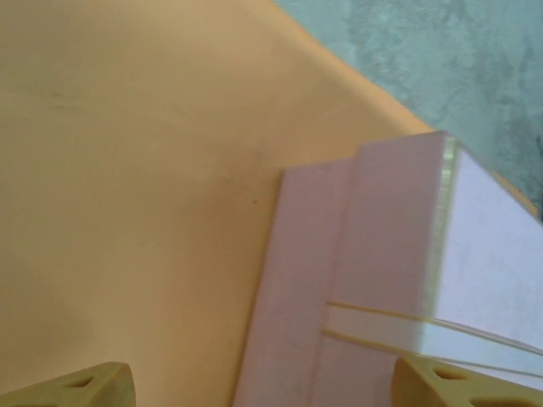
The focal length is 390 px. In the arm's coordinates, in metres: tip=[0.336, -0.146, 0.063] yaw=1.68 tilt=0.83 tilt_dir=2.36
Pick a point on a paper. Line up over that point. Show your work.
Paper: pixel (380, 248)
Spot straight below the gripper: (169, 339)
Gap right in the picture ≈ 0.038 m
Gap up in the picture ≈ 0.032 m
Picture right, in the arm's axes = (cos(yaw), sin(yaw)) = (cos(1.68), sin(1.68)) = (-0.109, 0.994)
Picture up, in the arm's axes = (-sin(yaw), cos(yaw)) = (-0.994, -0.109)
Move = gap right · picture right + gap up · picture up = 0.038 · (-0.109, 0.994) + 0.032 · (-0.994, -0.109) = (-0.036, 0.034) m
Goal = tip + move = (0.336, -0.146) + (-0.036, 0.034) = (0.300, -0.112) m
Distance to move = √((-0.036)² + 0.034²) = 0.050 m
Lined up to begin with (within 0.02 m)? 0.050 ≥ 0.02, so no
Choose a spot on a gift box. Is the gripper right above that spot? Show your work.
Gift box: pixel (380, 298)
Spot straight below the gripper: (169, 339)
Gap right in the picture ≈ 0.034 m
Gap up in the picture ≈ 0.017 m
Picture right, in the arm's axes = (cos(yaw), sin(yaw)) = (cos(1.68), sin(1.68)) = (-0.109, 0.994)
Picture up, in the arm's axes = (-sin(yaw), cos(yaw)) = (-0.994, -0.109)
Move = gap right · picture right + gap up · picture up = 0.034 · (-0.109, 0.994) + 0.017 · (-0.994, -0.109) = (-0.021, 0.032) m
Goal = tip + move = (0.336, -0.146) + (-0.021, 0.032) = (0.315, -0.114) m
Distance to move = √((-0.021)² + 0.032²) = 0.038 m
Lined up (within 0.02 m)? 0.038 ≥ 0.02, so no
